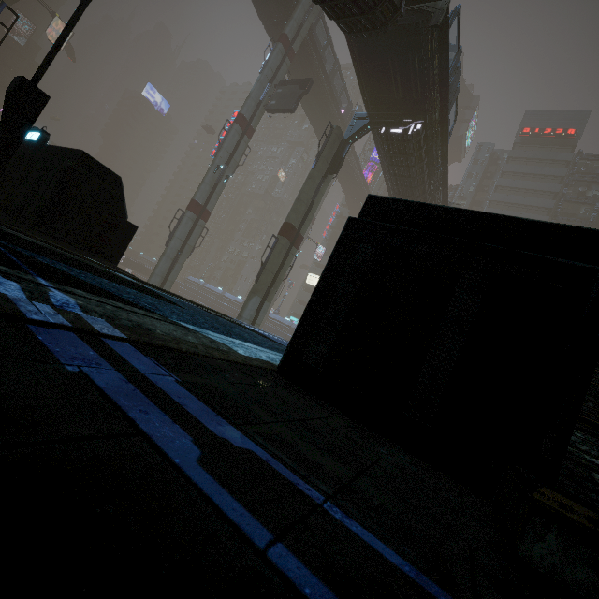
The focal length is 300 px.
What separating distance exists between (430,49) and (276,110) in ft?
49.2

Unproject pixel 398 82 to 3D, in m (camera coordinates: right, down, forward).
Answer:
(6.11, -13.42, 18.55)

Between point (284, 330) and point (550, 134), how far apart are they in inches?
2216

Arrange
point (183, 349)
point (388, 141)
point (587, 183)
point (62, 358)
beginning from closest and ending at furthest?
point (62, 358) < point (183, 349) < point (388, 141) < point (587, 183)

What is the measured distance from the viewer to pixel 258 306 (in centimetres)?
2081

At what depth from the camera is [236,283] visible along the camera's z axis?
77688mm

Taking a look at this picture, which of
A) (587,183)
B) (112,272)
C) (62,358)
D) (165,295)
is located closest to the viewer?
(62,358)

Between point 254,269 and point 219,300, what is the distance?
19.2m

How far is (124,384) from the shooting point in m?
1.04

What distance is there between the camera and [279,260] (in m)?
20.8

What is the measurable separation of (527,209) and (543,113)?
62.6 ft

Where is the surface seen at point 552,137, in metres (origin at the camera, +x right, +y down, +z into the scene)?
(43.19, -27.70, 51.09)

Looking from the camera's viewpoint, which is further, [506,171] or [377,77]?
[506,171]

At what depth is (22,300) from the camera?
132 cm

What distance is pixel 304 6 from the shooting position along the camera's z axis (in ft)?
93.8

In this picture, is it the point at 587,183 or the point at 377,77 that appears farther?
the point at 587,183

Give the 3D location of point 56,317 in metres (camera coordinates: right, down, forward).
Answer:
(-1.08, 0.08, 1.33)

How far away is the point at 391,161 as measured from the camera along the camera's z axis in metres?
23.7

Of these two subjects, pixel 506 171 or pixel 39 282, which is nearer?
pixel 39 282

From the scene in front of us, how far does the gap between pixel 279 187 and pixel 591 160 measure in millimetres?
60501

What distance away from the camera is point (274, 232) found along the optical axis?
7744 cm

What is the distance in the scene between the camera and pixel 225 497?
69 centimetres

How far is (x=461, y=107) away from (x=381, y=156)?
2370 inches
